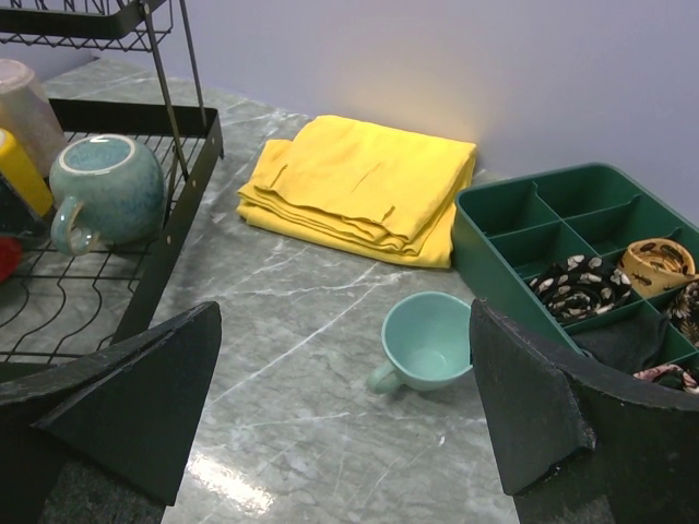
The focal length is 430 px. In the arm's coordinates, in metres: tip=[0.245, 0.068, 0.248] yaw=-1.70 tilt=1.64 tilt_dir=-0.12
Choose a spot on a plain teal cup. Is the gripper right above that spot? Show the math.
Plain teal cup: at (428, 341)
Spot straight below the gripper: (339, 507)
Offset right in the image: about 0.080 m
Offset up in the image: about 0.143 m
Image right, in the arm's axes = (cos(yaw), sin(yaw)) = (cos(-1.70), sin(-1.70)) = (-0.129, -0.992)
Image up, in the arm's axes = (-sin(yaw), cos(yaw)) = (0.992, -0.129)
Move = offset right * image right + offset up * image up = 0.080 * (-0.129, -0.992) + 0.143 * (0.992, -0.129) = (0.132, -0.098) m
New position = tip + move = (0.245, 0.068) + (0.132, -0.098) = (0.377, -0.030) m
Length of the move = sqrt(0.132^2 + (-0.098)^2) = 0.164 m
Lined up (within 0.02 m)? 0.164 >= 0.02, so no
